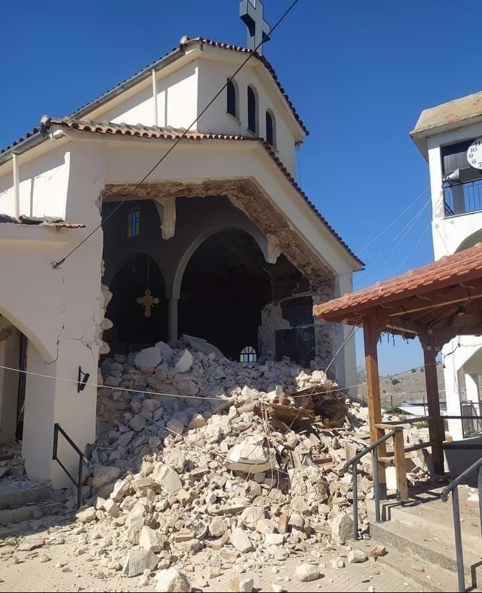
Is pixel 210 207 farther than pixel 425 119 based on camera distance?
No

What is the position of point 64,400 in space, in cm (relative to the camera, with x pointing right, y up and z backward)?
(-284, -167, -782)

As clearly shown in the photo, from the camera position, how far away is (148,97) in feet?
39.7

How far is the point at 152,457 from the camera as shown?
7598 mm

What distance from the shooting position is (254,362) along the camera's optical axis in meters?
12.9

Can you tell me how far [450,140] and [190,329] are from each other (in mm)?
12044

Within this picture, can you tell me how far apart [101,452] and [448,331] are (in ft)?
20.2

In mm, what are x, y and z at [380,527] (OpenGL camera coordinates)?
(1617, -2675, -5621)

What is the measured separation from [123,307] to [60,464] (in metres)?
11.2

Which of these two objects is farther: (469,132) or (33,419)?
(469,132)

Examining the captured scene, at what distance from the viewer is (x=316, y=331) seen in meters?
14.1

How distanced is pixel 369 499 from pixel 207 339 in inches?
553

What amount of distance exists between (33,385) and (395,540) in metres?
6.02

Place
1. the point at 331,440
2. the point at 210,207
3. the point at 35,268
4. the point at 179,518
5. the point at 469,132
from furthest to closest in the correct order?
the point at 469,132, the point at 210,207, the point at 331,440, the point at 35,268, the point at 179,518

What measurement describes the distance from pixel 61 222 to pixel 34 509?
4.35 meters

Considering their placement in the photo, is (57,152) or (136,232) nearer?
(57,152)

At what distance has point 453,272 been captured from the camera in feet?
17.9

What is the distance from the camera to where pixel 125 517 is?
6.43 metres

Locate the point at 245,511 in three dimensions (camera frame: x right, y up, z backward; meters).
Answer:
(0.06, -2.84, -6.41)

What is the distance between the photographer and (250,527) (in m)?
6.14

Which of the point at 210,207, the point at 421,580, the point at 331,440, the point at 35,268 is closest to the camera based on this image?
the point at 421,580

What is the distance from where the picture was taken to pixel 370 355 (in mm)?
6695

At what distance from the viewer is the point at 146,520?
609 centimetres
